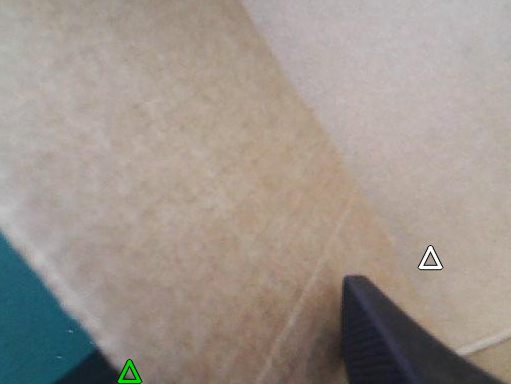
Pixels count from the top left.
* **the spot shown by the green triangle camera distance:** 7.6 centimetres
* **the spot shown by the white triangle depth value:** 20.2 centimetres
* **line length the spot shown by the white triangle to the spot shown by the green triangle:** 15.5 centimetres
